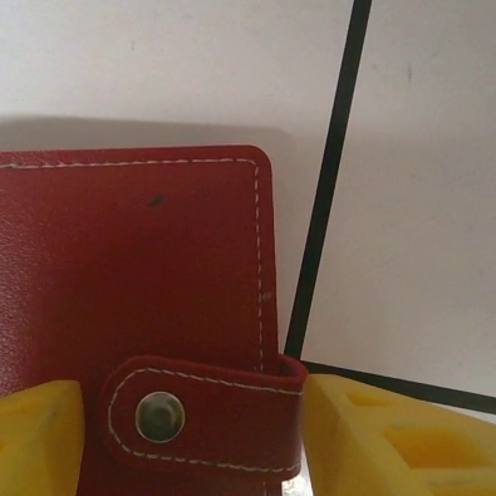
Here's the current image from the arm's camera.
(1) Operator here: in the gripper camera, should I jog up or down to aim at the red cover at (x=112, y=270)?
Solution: up
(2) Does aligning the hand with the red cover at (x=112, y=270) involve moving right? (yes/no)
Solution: no
